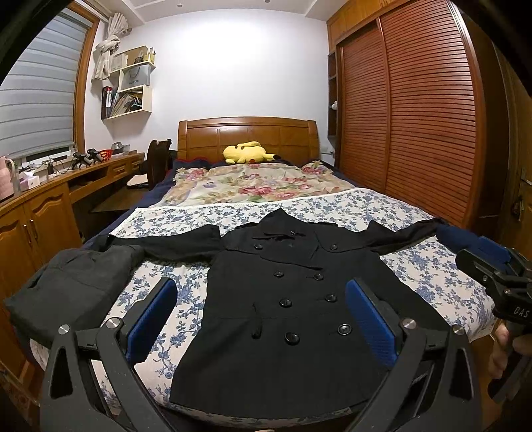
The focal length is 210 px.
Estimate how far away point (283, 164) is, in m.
1.667
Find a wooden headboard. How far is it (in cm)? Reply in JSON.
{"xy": [247, 133], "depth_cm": 178.9}
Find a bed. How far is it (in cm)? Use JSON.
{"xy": [382, 209], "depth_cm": 75.6}
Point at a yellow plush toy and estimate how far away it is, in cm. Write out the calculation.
Location: (246, 152)
Edge pixels: (222, 154), (266, 151)
Apparent size = √((266 − 222)² + (154 − 151)²) = 44 px
Real size ≈ 37.6 cm
Distance from the camera = focal length × real size ÷ apparent size = 210 × 37.6 ÷ 44 = 179.5 cm
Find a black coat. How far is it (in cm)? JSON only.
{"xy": [293, 298], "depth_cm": 37.0}
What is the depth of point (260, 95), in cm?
172.3
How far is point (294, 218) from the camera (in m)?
0.699
